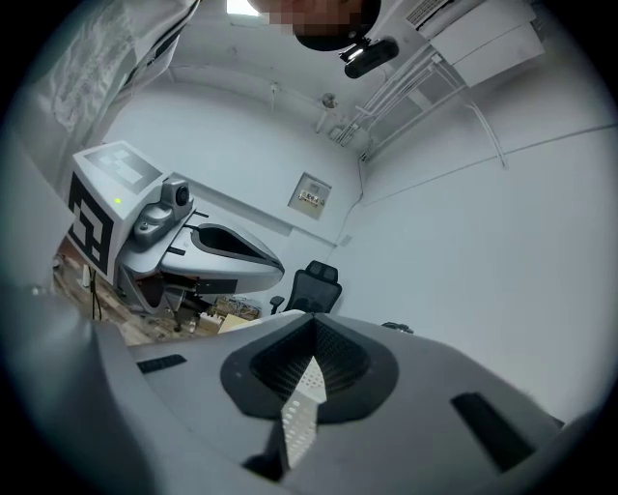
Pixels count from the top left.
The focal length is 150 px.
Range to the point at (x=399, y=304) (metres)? 0.92
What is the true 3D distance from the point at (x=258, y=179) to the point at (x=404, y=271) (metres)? 1.94
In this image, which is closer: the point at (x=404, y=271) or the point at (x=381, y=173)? point at (x=404, y=271)
